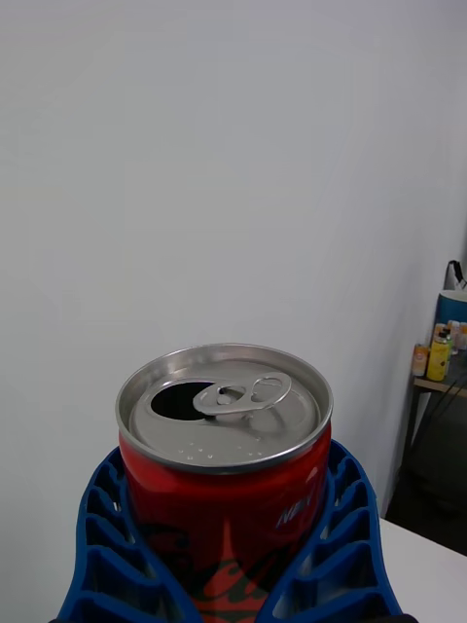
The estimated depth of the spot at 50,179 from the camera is 21.2 cm.
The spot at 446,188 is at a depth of 155.7 cm.
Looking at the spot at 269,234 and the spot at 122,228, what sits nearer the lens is the spot at 122,228.
